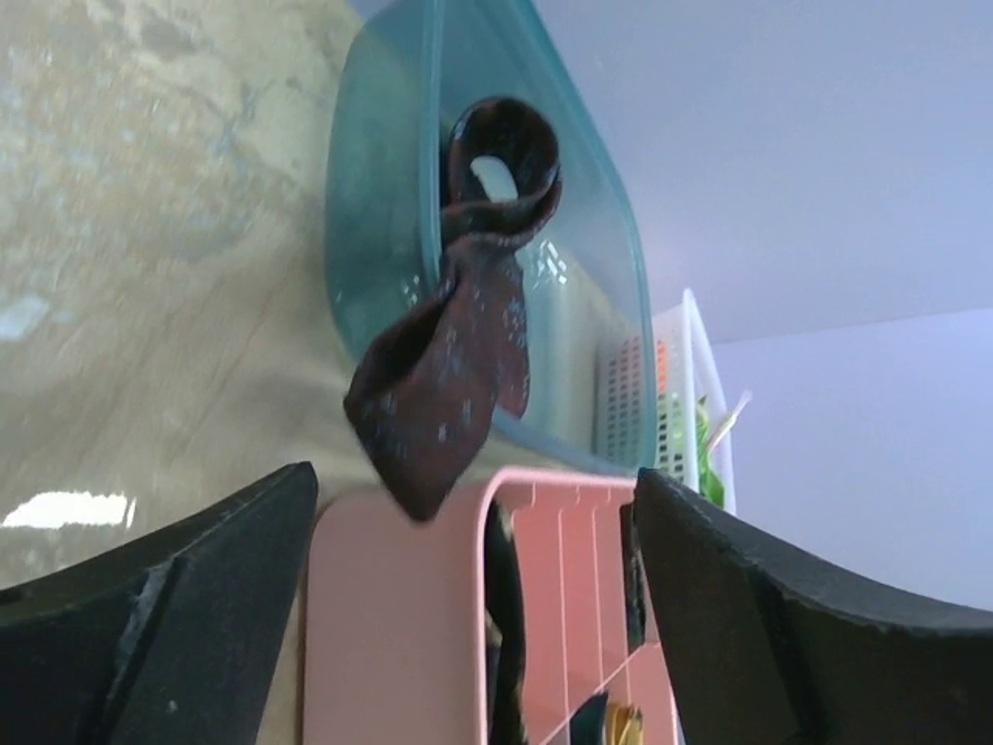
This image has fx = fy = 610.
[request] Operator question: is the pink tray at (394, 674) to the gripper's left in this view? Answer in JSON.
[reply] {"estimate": true}
